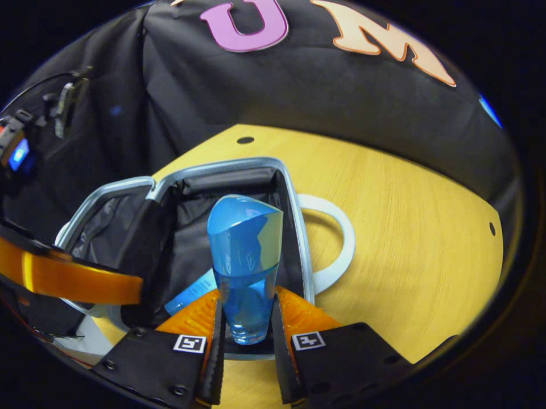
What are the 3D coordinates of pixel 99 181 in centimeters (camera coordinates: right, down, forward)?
(-76.2, -13.0, 53.3)

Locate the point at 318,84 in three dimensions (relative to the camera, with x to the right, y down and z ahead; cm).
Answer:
(14.2, -37.9, 39.6)

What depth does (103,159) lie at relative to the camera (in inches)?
20.76

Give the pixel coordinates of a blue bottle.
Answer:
(245, 267)

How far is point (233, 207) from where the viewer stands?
0.267 feet

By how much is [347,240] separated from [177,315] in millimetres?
197

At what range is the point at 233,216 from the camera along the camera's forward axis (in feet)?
0.250

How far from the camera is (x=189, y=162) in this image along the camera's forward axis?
0.498m

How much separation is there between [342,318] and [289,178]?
23.5cm

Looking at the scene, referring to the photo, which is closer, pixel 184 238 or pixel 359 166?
pixel 184 238

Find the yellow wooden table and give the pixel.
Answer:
[412,227]

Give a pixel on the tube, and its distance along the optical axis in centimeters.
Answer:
(193, 292), 17.2 centimeters

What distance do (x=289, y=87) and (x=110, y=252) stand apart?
624 mm

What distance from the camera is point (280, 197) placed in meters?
0.303

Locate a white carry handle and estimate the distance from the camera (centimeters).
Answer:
(349, 240), 20.7 centimeters

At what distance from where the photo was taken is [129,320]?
12.5 centimetres

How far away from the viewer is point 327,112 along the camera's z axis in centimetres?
45.8

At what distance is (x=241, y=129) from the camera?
648mm

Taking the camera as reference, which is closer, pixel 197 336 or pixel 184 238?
pixel 197 336

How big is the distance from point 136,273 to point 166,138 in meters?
0.813
